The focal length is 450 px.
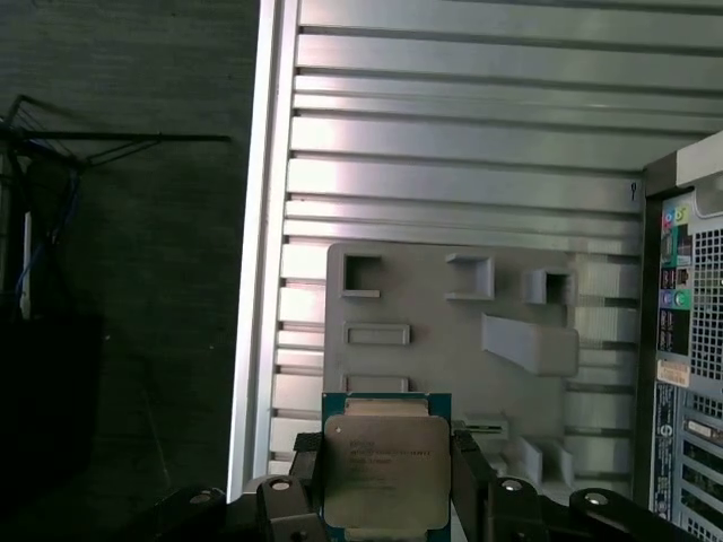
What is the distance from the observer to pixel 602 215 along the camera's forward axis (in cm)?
41.1

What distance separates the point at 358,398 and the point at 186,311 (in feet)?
3.937

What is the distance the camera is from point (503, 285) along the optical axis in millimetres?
404

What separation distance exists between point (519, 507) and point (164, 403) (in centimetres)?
132.6

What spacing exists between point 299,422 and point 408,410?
27.5cm

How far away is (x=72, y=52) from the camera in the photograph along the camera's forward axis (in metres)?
1.321

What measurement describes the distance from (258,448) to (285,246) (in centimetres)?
18.7

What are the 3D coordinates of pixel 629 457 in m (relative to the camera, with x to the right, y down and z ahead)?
(0.246, 0.166, 0.404)

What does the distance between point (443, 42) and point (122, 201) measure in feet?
3.778

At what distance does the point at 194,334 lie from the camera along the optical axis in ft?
4.125

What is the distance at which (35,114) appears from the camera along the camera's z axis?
4.284 feet

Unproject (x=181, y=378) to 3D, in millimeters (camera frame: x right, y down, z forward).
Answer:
(-499, 289, 1253)

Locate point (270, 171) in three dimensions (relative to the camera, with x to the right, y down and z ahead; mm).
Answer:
(-83, -98, 422)

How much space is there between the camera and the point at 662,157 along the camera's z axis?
411 millimetres

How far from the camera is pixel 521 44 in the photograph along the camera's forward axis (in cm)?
41.9

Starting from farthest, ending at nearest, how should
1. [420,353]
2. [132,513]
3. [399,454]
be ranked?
[132,513] > [420,353] > [399,454]

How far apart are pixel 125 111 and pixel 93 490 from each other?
1.092 m

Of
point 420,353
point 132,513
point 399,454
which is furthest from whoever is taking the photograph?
point 132,513

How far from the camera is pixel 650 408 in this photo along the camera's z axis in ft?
1.276

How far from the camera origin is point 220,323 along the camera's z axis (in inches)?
49.49

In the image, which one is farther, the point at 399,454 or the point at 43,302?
the point at 43,302

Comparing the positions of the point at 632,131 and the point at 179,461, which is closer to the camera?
the point at 632,131
